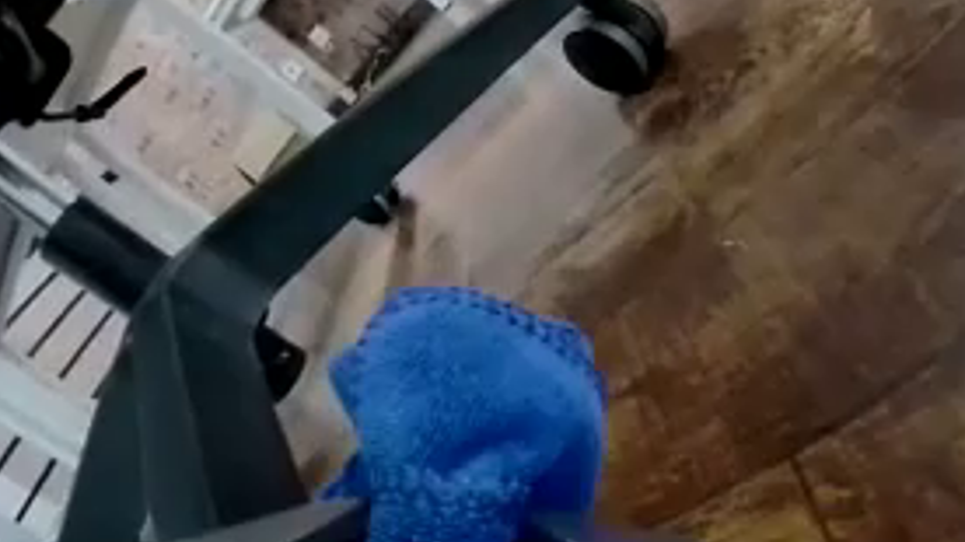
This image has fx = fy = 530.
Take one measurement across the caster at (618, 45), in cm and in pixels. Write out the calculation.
True size ~ 6.7 cm
Edge pixels: (593, 86), (645, 3)
Size in the image = sqrt((645 - 593)**2 + (86 - 3)**2) = 98 px
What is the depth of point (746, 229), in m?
0.193
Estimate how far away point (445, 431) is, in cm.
9.8
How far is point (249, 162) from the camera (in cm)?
224.4
